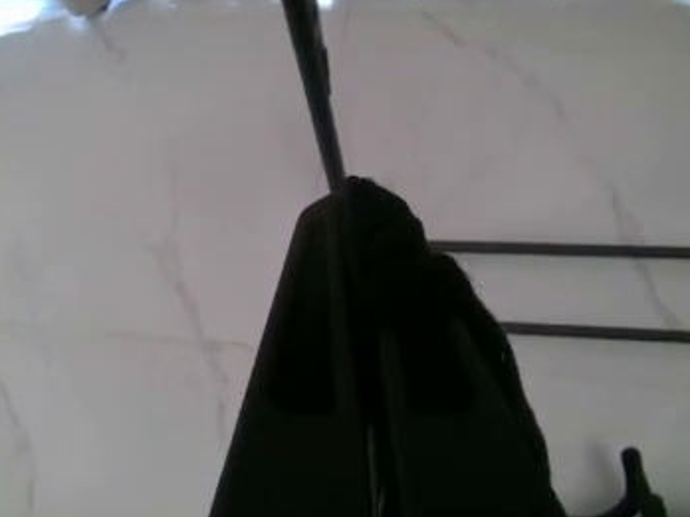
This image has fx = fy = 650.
Prompt: Compute the depth of point 223,208 in camera coordinates. (Unit: feet)
Response: about 3.9ft

Prompt: Compute the depth of point 36,371 in camera coordinates. (Unit: feet)
Response: about 3.5ft

Prompt: Compute the depth of point 189,359 in camera coordinates. (Unit: feet)
Response: about 3.5ft

Prompt: Compute the depth of point 171,72 in camera coordinates. (Unit: feet)
Response: about 4.5ft

